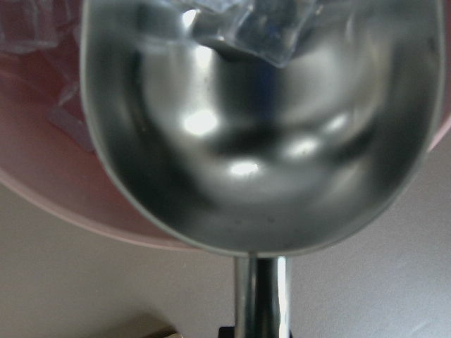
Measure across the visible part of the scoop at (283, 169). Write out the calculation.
True size ≈ 8.9 cm
Edges: (106, 169), (415, 169)
Size in the image = 415 - 106 = 309 px
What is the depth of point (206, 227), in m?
0.095
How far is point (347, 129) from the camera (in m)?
0.105
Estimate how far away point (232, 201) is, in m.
0.101
